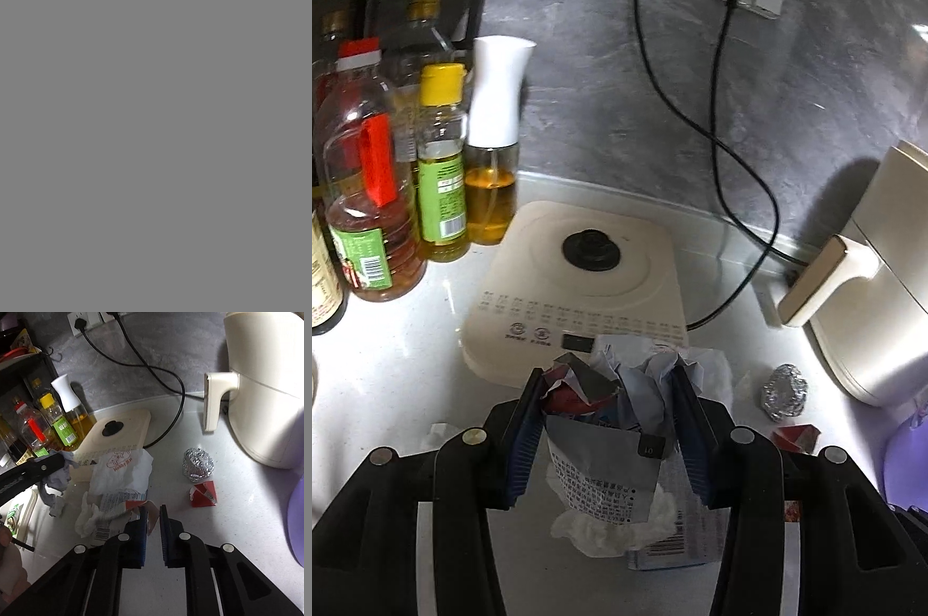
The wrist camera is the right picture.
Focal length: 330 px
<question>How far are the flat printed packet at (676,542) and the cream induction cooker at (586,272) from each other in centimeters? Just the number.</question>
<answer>22.4</answer>
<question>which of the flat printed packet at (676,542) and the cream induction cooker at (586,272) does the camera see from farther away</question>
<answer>cream induction cooker</answer>
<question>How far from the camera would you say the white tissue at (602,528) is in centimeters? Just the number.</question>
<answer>14.8</answer>
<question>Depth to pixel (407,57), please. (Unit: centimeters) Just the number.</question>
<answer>17.1</answer>
